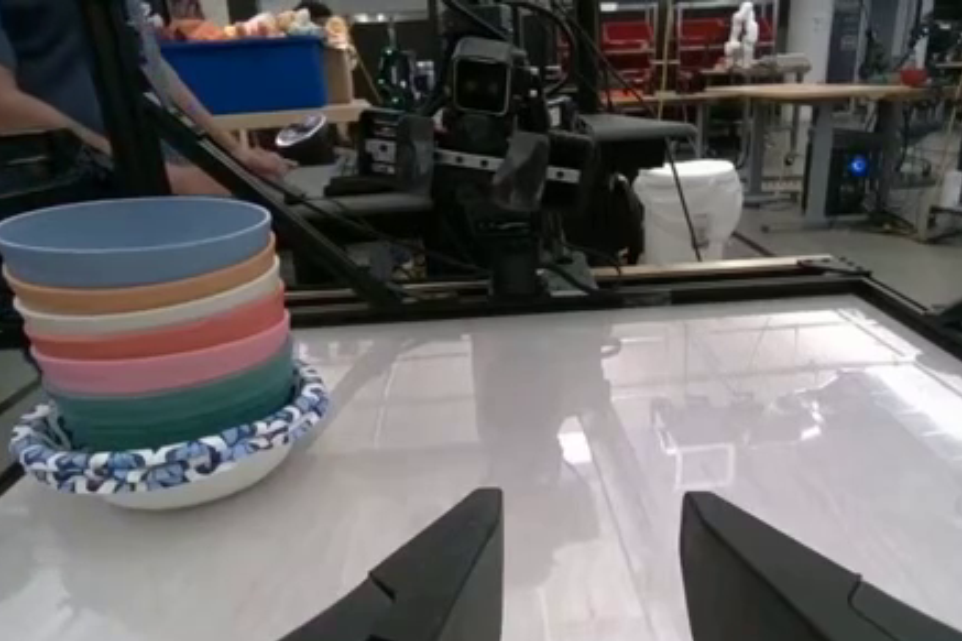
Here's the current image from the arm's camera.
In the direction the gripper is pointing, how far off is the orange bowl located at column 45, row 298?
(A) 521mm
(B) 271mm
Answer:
(B)
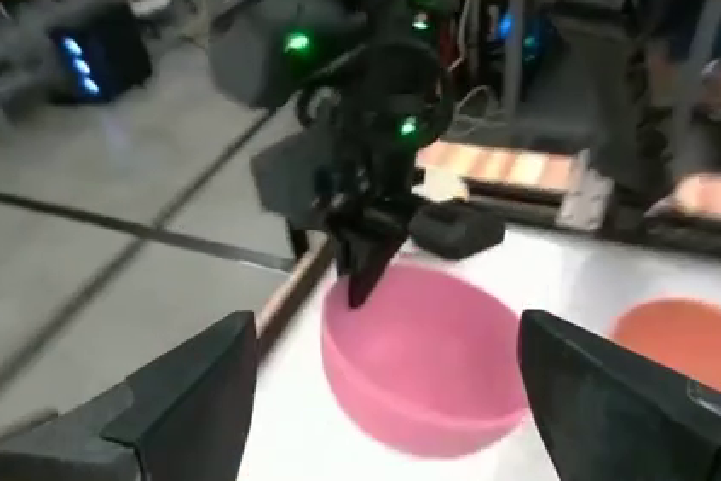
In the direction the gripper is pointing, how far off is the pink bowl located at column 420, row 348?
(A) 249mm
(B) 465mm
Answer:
(A)
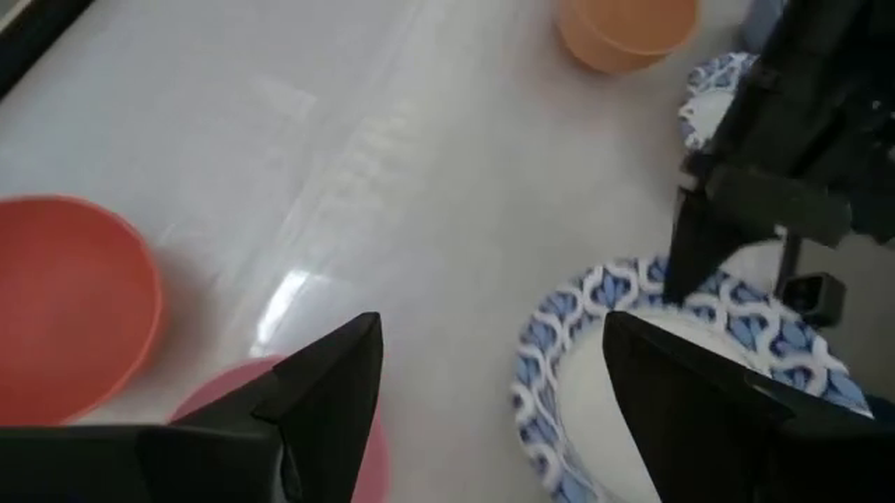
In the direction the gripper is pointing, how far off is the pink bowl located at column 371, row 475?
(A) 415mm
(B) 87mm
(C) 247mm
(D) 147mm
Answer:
(D)
